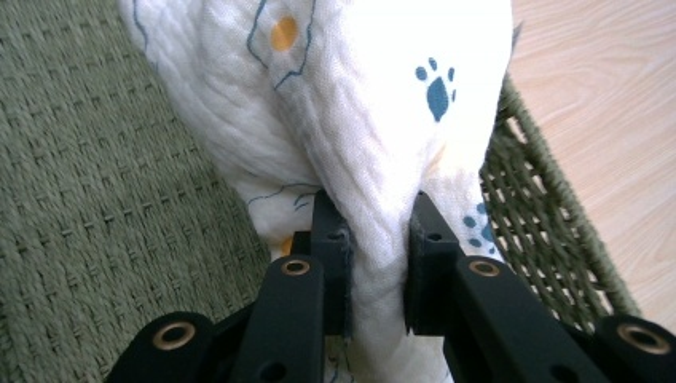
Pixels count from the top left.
Operator: In terms of distance from the camera, by what margin does pixel (436, 179) exceed pixel (318, 265)?
A. 9 millimetres B. 35 millimetres C. 18 millimetres D. 69 millimetres
Robot: B. 35 millimetres
Operator: I need the actual distance from pixel (180, 227) to the cloth @ (359, 120), not the on-screen one.
A. 168 millimetres B. 797 millimetres C. 1738 millimetres D. 365 millimetres
Robot: A. 168 millimetres
Operator: Say whether the cloth @ (359, 120) is located less than 50 millimetres from the camera that shot this.
A. No B. Yes
Robot: A. No
Operator: How much distance lies between pixel (327, 91) and pixel (318, 265), point to point?
A. 78 millimetres B. 39 millimetres
Robot: B. 39 millimetres
Operator: From this vantage point, how far off is pixel (180, 227)?
A. 209 millimetres B. 440 millimetres
Robot: A. 209 millimetres
Operator: How far away from the viewer does pixel (327, 91) sit?
A. 139 millimetres B. 427 millimetres C. 243 millimetres D. 79 millimetres
Robot: D. 79 millimetres
Operator: What is the distance between the camera and pixel (255, 168)?
A. 22 millimetres B. 11 millimetres C. 101 millimetres D. 48 millimetres
Robot: C. 101 millimetres
